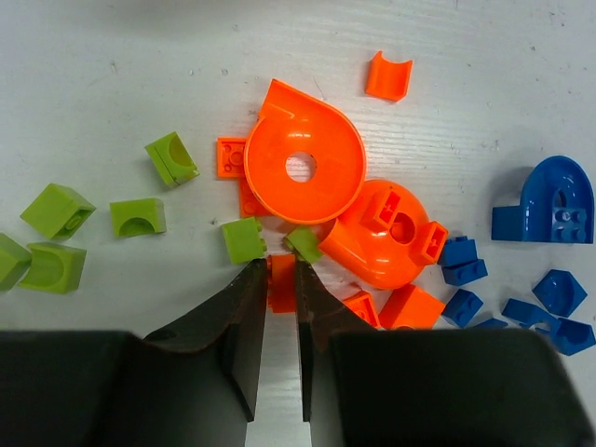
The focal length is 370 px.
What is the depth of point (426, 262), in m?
0.14
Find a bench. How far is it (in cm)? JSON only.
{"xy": [113, 56], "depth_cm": 14.4}
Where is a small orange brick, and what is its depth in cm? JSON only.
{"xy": [281, 288], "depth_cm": 14.9}
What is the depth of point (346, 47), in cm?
16.0
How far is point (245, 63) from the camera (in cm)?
15.3
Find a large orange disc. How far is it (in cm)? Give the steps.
Location: (321, 140)
Edge pixels: (280, 217), (329, 105)
Apparent size = √((329 − 280)² + (217 − 105)²) = 122 px
Physical size ≈ 4.7 cm
Depth = focal length × physical size / apparent size = 370 × 4.7 / 122 = 14.3 cm
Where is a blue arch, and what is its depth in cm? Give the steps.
Location: (549, 199)
Edge pixels: (542, 161), (542, 242)
Apparent size = 242 − 161 = 81 px
Physical size ≈ 3.6 cm
Depth = focal length × physical size / apparent size = 370 × 3.6 / 81 = 16.4 cm
